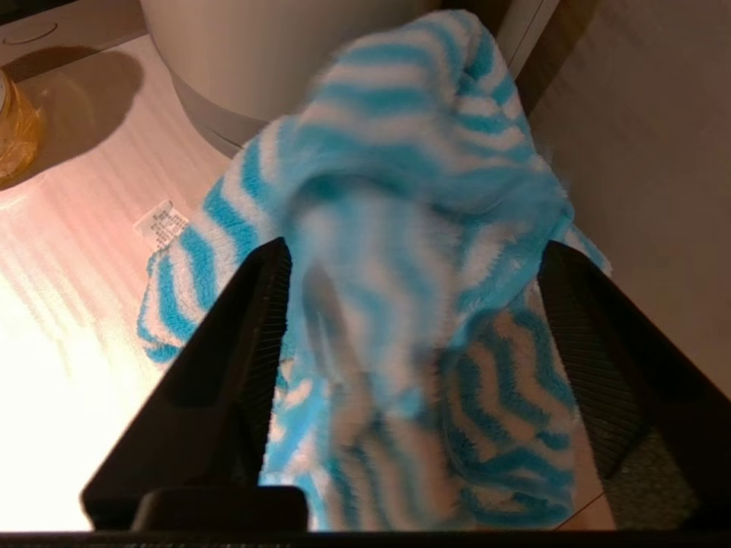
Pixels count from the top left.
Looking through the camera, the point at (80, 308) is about 10.4in away.
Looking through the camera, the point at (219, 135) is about 10.9in away.
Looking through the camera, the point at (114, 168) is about 11.4in away.
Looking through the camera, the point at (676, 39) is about 6.4in away.
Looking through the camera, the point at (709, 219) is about 7.4in away.
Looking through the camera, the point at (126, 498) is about 2.5in away.
